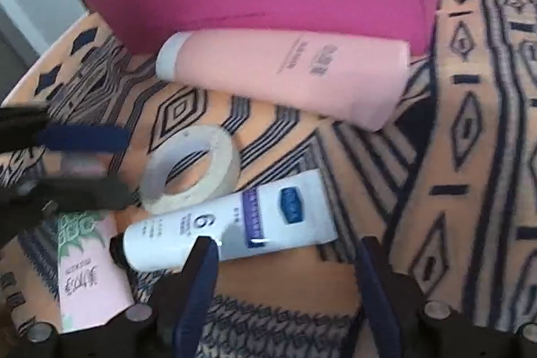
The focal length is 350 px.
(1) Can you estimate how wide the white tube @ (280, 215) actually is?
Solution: 2.5 cm.
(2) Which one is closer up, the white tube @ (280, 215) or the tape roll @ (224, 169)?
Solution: The white tube.
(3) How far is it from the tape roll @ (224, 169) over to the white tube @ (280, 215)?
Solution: 4.6 cm.
